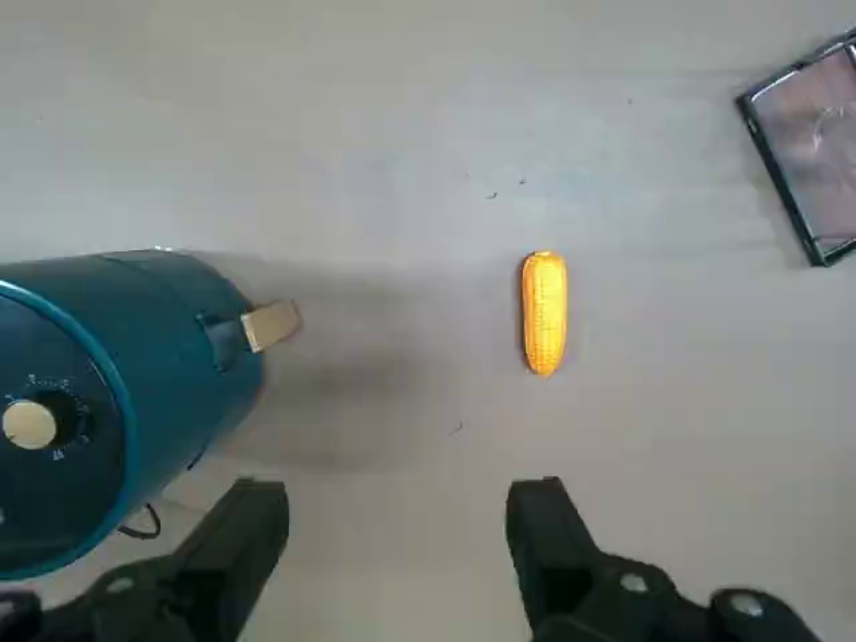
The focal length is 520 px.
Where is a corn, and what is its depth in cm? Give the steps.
Location: (545, 273)
Edges: (544, 252), (544, 375)
Span in the image = 375 - 252 = 123 px
Physical span ≈ 13.5 cm
Distance from the camera = focal length · physical span / span in the image = 520 · 13.5 / 123 = 57.1 cm
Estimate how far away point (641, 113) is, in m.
0.55
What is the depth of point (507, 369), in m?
0.59
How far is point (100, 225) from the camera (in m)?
0.56
